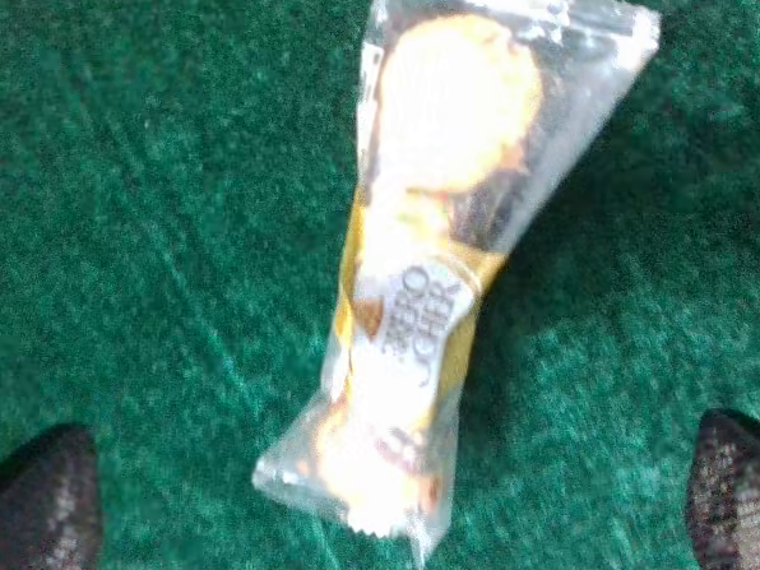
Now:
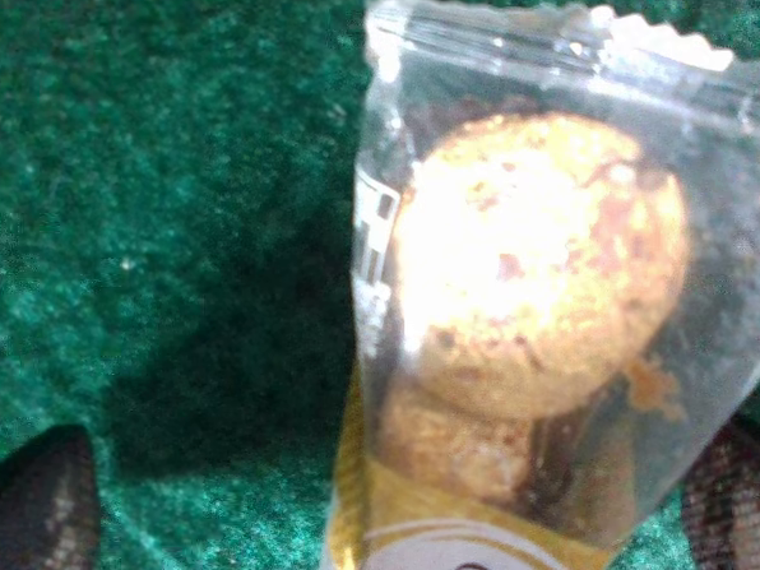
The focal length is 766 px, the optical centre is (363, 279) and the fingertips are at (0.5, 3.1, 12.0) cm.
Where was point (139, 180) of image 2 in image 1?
[236, 66]
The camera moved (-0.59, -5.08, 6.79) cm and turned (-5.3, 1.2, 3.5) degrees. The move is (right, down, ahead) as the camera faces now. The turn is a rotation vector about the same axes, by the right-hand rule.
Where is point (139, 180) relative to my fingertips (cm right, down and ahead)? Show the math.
Same point in image 1: (236, 66)
Lens distortion: small
Corrected for the turn = (236, 66) rotated by (5.3, -1.2, -3.5) degrees = (200, -4)
Shift in y = -4 − 180 = -184 px
Pixels from centre = -4 − 279 = -283 px
Depth = (focal length × move down − pixels from centre × move ahead) / shift = (766 × (-5.08) − (-283) × 6.79) / (-184) = (-3891.28 − (-1921.57)) / (-184) = -1969.71 / (-184) = 10.7 cm
Right of the camera = (x − centre x) × depth / focal length = (139 − 363) × 10.7 / 766 = -3.1 cm
Down from the camera = (y − centre y) × depth / focal length = (180 − 279) × 10.7 / 766 = -1.4 cm
From the fingertips = (right, down, depth) − fingertips = (-3.1, -1.4, 10.7) − (0.5, 3.1, 12.0) = (-3.6, -4.5, -1.3) cm
Between the fingers? no
